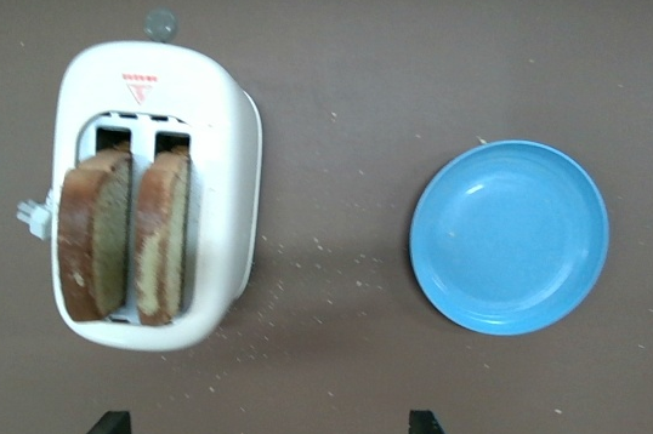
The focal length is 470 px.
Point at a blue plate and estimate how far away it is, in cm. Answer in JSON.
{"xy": [511, 234], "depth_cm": 48.8}
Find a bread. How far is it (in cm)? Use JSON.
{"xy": [94, 213], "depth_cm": 26.7}
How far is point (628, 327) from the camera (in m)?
0.510
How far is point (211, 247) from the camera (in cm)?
33.3
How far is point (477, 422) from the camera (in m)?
0.525
